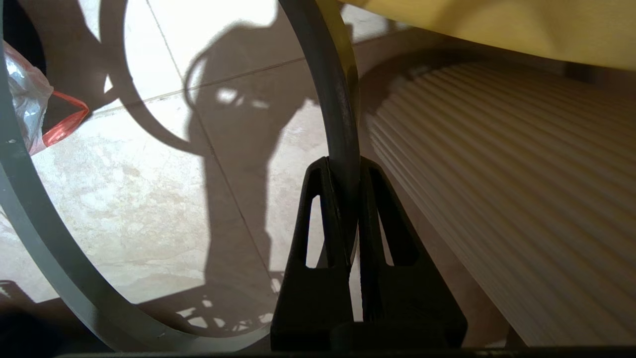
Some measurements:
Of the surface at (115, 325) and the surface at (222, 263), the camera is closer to the surface at (115, 325).
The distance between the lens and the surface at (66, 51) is 37.0 cm.
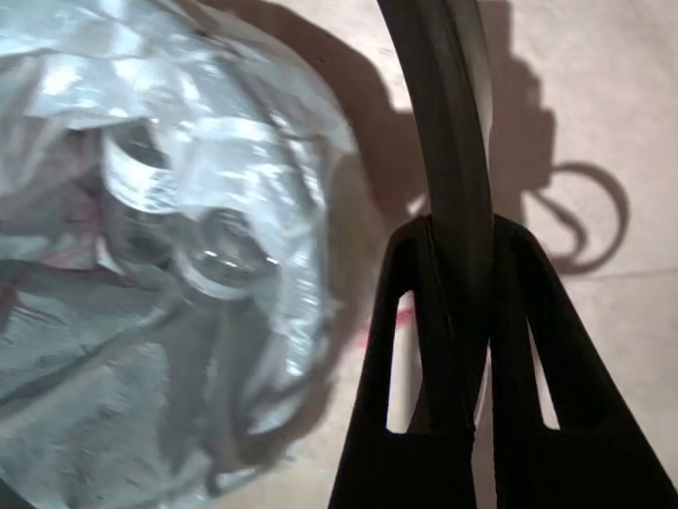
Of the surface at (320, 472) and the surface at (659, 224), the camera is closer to the surface at (659, 224).
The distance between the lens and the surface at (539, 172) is 48.9 cm.
